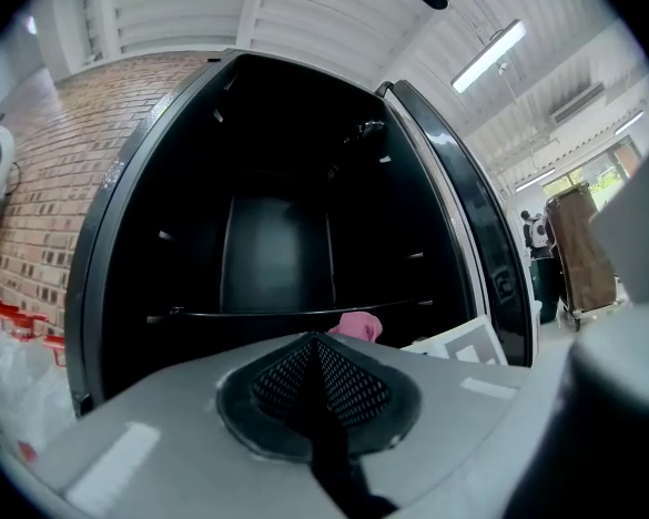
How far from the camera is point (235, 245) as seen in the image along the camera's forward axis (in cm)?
36.6

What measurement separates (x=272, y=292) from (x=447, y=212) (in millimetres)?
370

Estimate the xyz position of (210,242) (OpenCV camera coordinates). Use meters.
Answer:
(-0.216, -0.032, 0.278)

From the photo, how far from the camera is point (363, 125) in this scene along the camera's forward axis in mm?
286

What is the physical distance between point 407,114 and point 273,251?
0.426 meters

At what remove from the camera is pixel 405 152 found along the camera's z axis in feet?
0.822

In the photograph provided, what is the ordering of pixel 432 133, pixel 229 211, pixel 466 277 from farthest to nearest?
pixel 229 211
pixel 432 133
pixel 466 277

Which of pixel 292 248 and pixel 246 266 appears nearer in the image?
pixel 246 266

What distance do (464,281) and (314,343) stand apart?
0.638 ft

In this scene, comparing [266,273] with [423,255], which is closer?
[423,255]

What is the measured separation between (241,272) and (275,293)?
0.094 metres

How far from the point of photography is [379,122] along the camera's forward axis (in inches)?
11.14

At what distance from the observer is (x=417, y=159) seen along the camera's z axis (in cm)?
23.1

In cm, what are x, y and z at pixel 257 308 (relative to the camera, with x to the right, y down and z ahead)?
(-14.9, 11.3, 35.4)

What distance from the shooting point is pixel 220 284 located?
0.327 m

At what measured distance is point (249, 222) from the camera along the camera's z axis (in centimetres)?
39.7

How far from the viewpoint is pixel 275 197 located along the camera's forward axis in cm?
44.6
